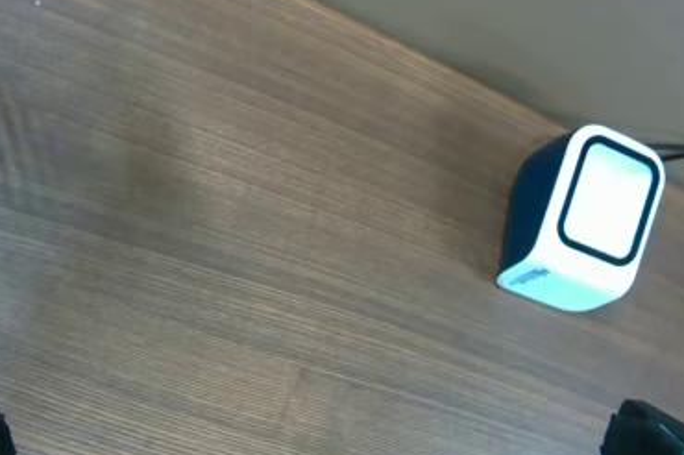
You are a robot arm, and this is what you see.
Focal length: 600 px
**Question:** The white barcode scanner at (588, 191) width?
**Answer:** approximately 103 millimeters

